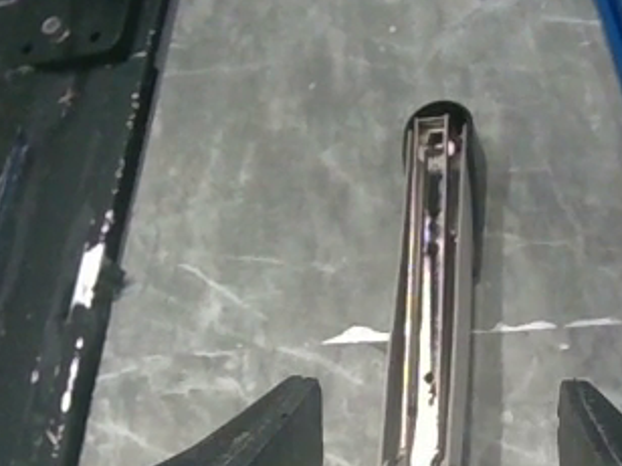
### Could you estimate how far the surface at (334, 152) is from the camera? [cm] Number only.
38.3

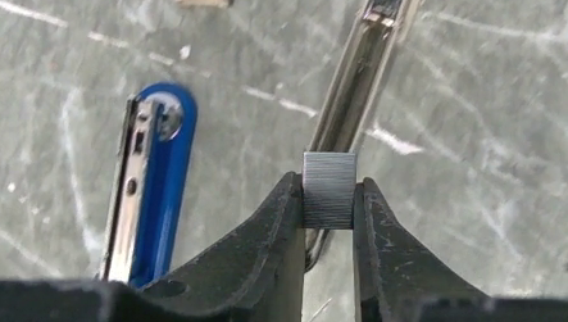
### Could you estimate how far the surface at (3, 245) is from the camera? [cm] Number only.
34.5

